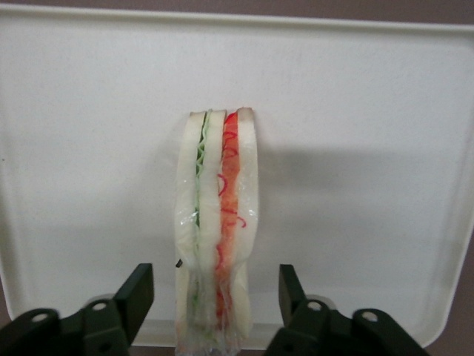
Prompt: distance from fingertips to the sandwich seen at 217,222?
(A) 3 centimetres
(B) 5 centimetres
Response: A

